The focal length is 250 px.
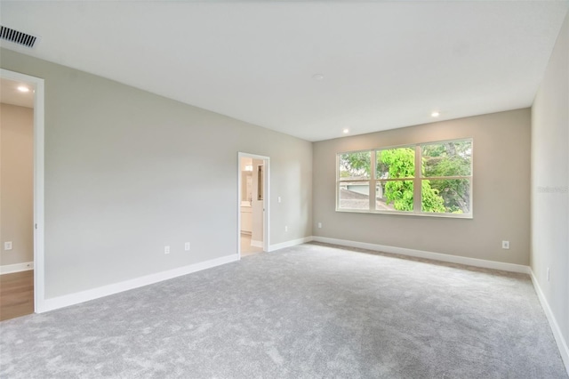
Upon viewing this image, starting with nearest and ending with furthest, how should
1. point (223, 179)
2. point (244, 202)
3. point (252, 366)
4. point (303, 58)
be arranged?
point (252, 366) → point (303, 58) → point (223, 179) → point (244, 202)

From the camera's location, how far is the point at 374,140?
5828 millimetres

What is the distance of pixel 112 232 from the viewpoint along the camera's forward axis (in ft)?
10.6

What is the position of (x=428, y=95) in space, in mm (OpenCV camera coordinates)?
(2090, -1365, 3619)

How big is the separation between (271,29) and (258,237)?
4.78 meters

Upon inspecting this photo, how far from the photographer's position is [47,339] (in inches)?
85.6

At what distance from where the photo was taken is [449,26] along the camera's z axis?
2.10 m

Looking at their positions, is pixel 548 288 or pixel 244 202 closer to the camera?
pixel 548 288

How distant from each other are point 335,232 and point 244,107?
3911mm

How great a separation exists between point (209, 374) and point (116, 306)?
174 cm

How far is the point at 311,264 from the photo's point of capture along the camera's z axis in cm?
452

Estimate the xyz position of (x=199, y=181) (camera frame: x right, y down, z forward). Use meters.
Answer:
(-1.45, -0.13, 4.24)

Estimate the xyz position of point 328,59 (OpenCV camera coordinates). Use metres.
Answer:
(0.47, -1.39, 2.65)

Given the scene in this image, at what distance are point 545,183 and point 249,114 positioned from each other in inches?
167

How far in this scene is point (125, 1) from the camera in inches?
73.7

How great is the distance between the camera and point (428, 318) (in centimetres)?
255

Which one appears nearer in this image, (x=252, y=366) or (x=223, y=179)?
(x=252, y=366)

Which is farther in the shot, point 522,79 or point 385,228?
point 385,228

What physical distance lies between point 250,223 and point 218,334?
5466mm

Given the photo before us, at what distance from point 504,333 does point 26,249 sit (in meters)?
6.57

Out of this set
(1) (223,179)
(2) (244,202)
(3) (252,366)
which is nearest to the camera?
(3) (252,366)

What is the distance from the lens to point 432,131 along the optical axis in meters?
5.02

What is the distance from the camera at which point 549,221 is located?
259cm
